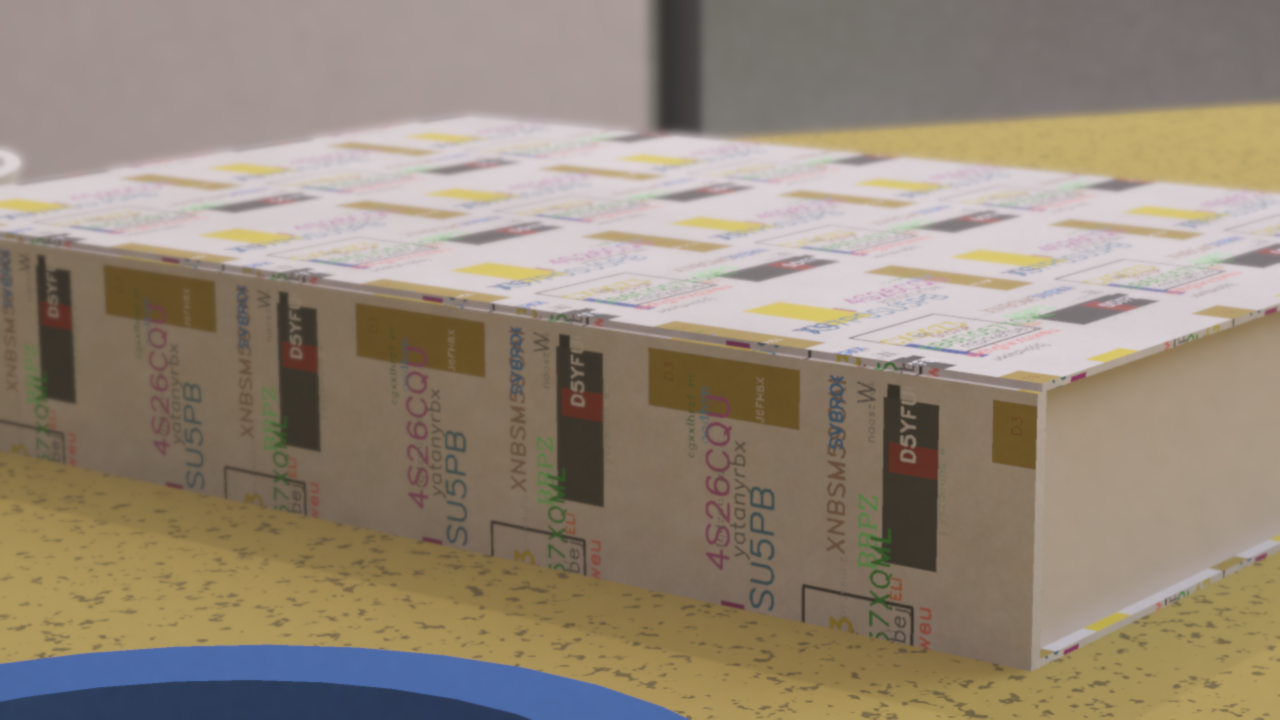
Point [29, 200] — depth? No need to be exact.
About 47 centimeters.
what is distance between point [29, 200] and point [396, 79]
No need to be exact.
Around 279 centimeters.
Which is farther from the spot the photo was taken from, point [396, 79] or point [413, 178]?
Point [396, 79] is the farther one.
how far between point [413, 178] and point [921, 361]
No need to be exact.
Straight line: 17 centimeters.
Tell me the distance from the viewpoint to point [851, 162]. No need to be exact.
51 centimeters, roughly.
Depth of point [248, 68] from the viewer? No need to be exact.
Depth: 328 centimeters.
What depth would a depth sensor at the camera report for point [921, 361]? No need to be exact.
About 35 centimeters.
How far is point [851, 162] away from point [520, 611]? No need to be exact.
About 17 centimeters.
